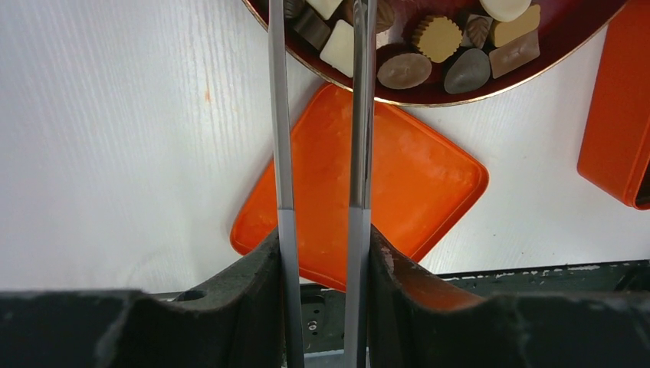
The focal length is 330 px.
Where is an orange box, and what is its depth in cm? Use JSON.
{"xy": [615, 153], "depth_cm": 28.1}
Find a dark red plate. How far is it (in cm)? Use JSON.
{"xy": [574, 18], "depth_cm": 23.5}
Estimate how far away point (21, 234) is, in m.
0.271
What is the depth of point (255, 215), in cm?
29.5
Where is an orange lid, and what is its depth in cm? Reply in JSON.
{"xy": [429, 179], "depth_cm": 30.2}
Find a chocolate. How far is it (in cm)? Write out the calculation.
Position in the image: (517, 53)
Endpoints: (491, 65), (538, 42)
Apparent size = √((538 - 491)² + (65 - 42)²) = 52 px
True size ≈ 3.5 cm
Depth = focal length × true size / apparent size = 330 × 3.5 / 52 = 22.2 cm
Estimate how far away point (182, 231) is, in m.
0.295
